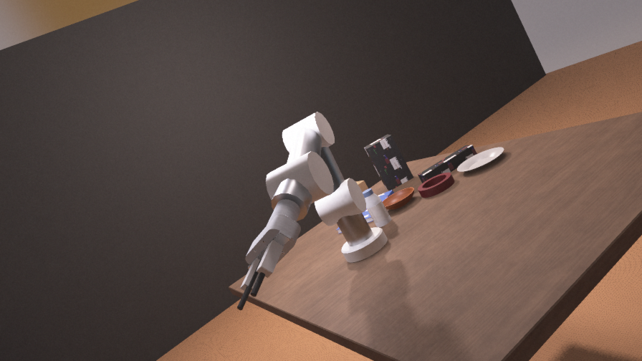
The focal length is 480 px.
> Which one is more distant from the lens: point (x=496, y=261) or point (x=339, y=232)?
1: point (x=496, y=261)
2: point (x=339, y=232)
2: point (x=339, y=232)
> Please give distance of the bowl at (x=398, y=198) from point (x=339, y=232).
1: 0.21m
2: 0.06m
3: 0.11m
1: 0.21m
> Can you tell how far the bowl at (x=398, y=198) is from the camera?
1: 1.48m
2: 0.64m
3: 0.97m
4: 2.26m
1: 1.48m
